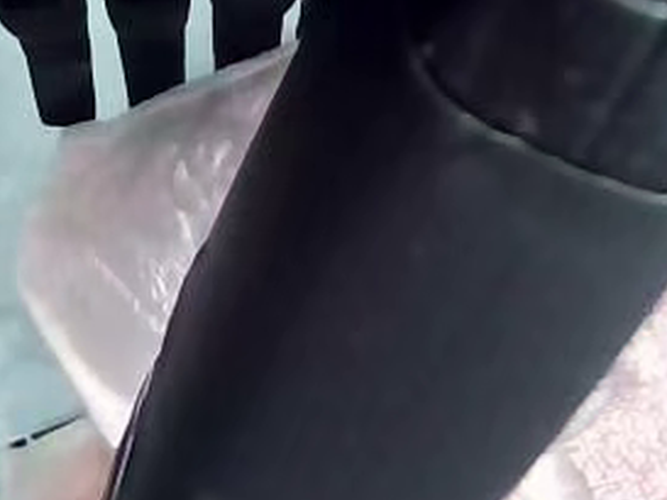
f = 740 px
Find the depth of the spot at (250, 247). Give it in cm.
Around 6.4 centimetres.
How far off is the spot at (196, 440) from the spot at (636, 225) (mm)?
Around 42 millimetres.
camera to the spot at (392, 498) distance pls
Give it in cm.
Around 7.0 centimetres.
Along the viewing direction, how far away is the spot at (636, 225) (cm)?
Around 5.6 centimetres.
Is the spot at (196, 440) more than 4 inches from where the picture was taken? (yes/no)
No.
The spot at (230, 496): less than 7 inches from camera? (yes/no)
Yes.
